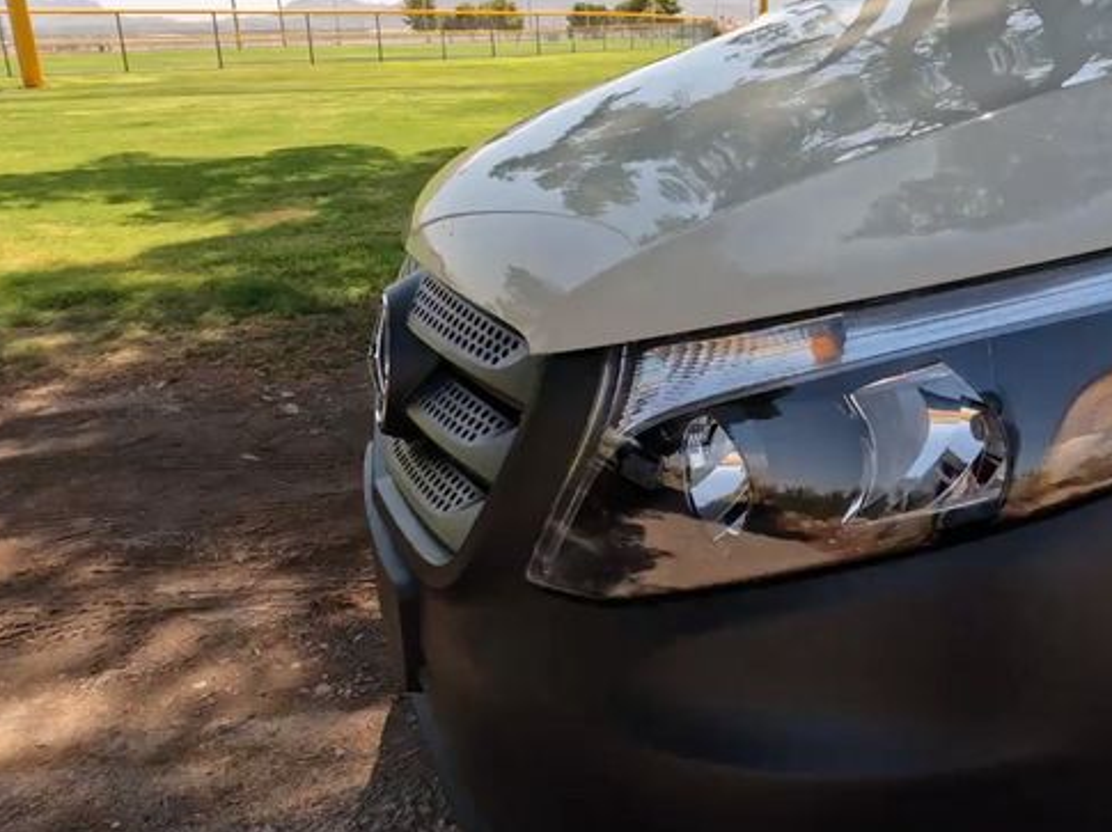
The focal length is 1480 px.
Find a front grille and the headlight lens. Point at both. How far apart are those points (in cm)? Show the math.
Front grille: at (457, 409), depth ≈ 148.8 cm
Headlight lens: at (922, 416), depth ≈ 123.7 cm
Difference across the image ≈ 42.7 cm
Depth difference = 148.8 - 123.7 = 25.1 cm
Straight-line distance = sqrt(difference across the image^2 + depth difference^2) = sqrt(42.7^2 + 25.1^2) = 49.5 cm
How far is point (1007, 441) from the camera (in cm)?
121.8
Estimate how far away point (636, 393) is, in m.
1.28
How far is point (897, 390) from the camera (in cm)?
124.3
